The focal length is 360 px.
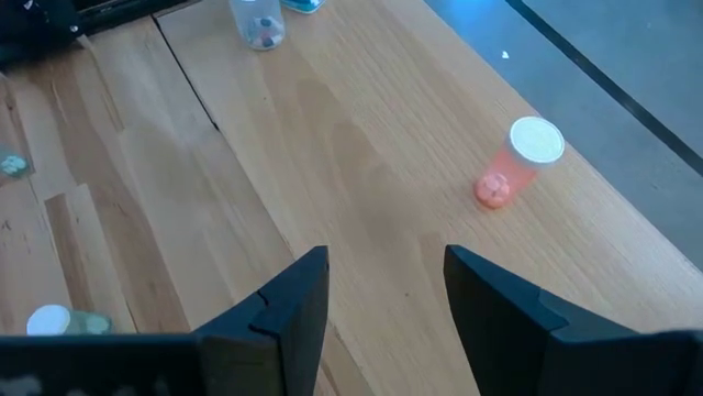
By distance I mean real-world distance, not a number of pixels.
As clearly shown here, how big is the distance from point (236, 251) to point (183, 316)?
75 millimetres

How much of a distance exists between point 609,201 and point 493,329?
0.199 m

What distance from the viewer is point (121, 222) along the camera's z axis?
0.366 meters

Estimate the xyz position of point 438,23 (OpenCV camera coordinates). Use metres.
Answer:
(0.066, -0.146, 0.294)

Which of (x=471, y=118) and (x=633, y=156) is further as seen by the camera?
(x=633, y=156)

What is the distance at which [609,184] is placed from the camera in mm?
230

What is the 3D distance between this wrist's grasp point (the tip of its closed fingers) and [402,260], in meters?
0.100

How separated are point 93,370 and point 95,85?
1.722ft

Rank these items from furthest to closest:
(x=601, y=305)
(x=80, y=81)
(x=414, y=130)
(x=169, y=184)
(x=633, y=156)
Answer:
(x=633, y=156), (x=80, y=81), (x=169, y=184), (x=414, y=130), (x=601, y=305)

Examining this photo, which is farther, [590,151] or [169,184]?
[590,151]

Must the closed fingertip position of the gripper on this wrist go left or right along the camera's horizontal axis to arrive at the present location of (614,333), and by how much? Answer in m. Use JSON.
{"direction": "right", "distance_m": 0.030}

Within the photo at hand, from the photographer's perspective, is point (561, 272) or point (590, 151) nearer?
point (561, 272)

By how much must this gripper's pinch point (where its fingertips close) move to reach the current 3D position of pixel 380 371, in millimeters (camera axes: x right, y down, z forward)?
(0, 70, 73)

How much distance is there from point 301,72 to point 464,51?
0.127 meters

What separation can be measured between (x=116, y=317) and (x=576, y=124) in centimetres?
166.9

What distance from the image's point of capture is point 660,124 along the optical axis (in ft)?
4.894

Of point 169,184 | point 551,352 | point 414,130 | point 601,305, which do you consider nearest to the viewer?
point 551,352

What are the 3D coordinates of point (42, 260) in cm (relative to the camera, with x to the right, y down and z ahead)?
(-31.3, 6.0, 34.7)

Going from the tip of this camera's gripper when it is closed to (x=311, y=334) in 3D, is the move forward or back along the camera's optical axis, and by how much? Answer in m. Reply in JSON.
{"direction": "back", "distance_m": 0.029}

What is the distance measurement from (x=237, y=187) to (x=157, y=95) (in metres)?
0.169

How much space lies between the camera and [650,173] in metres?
1.392

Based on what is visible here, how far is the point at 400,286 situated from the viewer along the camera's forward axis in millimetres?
201

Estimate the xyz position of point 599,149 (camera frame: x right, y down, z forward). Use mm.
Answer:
(972, -203, 1430)

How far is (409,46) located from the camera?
0.280 meters

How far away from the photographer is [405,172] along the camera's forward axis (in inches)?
9.10

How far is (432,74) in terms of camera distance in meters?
0.267

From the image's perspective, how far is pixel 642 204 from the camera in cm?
133.6
